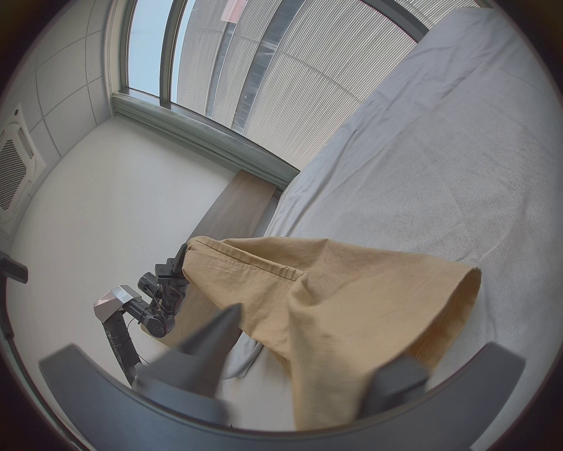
What's the camera's distance to the surface at (160,295)?
[A] 14.8 cm [B] 7.1 cm [C] 30.6 cm
C
The surface at (214,249) is how far from the camera?
[A] 66.5 cm [B] 42.4 cm [C] 27.0 cm
C
For this image, determine the depth of the surface at (273,163).
[A] 125.0 cm [B] 63.1 cm
A
